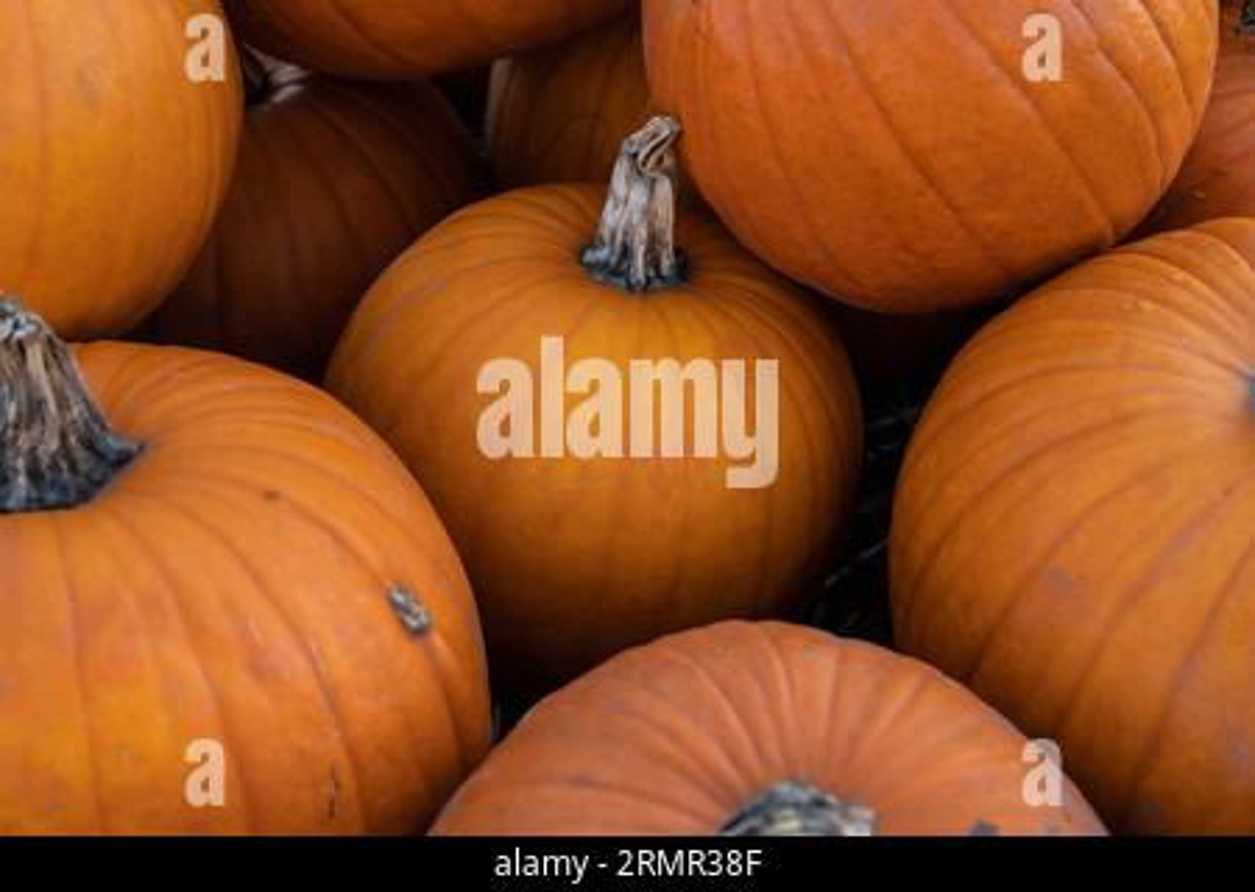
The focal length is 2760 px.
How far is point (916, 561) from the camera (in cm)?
125.9
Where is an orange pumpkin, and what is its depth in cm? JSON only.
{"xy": [759, 751], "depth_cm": 106.9}
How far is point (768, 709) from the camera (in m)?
1.087
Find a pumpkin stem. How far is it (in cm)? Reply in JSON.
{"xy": [640, 216], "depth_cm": 132.3}
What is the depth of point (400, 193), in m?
1.524
